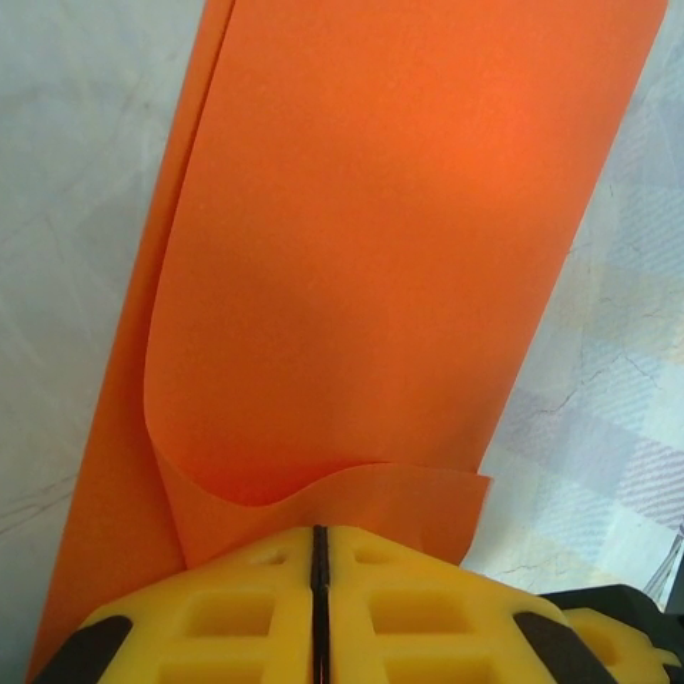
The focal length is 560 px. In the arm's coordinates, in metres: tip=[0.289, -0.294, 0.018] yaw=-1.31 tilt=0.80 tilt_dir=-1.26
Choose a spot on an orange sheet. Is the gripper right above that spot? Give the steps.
Orange sheet: at (381, 170)
Going straight down, the gripper lands at: (310, 549)
Error right in the picture ~ 0.014 m
Error up in the picture ~ 0.059 m
Picture right, in the arm's axes = (cos(yaw), sin(yaw)) = (cos(-1.31), sin(-1.31)) = (0.258, -0.966)
Picture up, in the arm's axes = (-sin(yaw), cos(yaw)) = (0.966, 0.258)
Move = error right * picture right + error up * picture up = 0.014 * (0.258, -0.966) + 0.059 * (0.966, 0.258) = (0.061, 0.002) m
Goal = tip + move = (0.289, -0.294) + (0.061, 0.002) = (0.350, -0.292) m
Distance to move = sqrt(0.061**2 + 0.002**2) = 0.061 m
Lined up (within 0.02 m)? 0.061 >= 0.02, so no
